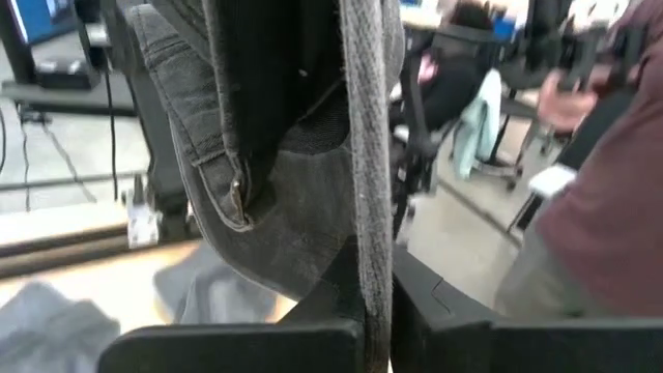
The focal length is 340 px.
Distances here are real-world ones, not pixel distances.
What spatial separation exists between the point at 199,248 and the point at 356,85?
2.085ft

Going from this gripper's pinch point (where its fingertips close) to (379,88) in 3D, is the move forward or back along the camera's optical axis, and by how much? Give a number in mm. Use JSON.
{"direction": "back", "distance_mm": 44}

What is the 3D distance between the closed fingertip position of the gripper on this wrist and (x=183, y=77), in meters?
0.096

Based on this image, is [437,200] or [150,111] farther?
[437,200]

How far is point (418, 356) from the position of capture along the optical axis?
0.062 metres

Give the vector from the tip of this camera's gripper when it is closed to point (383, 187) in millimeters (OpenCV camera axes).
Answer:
(0, -20, -40)

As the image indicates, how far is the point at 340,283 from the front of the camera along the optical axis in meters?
0.073

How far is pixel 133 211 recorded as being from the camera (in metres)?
0.697

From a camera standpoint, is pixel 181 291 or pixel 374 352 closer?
pixel 374 352

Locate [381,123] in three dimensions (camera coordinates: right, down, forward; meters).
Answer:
(0.010, -0.013, 0.067)

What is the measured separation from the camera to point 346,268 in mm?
81

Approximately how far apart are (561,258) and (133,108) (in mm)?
1126

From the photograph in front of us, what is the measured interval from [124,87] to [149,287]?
63.4 cm

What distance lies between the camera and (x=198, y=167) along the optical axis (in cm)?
13.6

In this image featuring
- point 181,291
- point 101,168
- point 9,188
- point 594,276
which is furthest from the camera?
point 101,168

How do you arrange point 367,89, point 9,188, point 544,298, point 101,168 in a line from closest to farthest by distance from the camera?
point 367,89 < point 544,298 < point 9,188 < point 101,168

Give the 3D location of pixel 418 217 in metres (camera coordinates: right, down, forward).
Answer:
(0.546, 0.177, 2.188)

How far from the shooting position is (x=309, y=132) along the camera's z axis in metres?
0.128

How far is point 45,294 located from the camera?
47.6cm

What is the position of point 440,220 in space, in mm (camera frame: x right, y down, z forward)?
(695, 198, 2188)

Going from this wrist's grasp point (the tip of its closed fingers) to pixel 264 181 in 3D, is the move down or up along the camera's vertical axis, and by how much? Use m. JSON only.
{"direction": "up", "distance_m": 0.022}

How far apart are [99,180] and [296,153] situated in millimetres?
2469

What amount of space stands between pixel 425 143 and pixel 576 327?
85.3cm

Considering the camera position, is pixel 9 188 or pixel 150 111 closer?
pixel 150 111

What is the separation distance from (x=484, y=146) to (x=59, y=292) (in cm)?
162.7

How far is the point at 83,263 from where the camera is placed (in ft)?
1.949

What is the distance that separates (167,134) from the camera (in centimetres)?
60.3
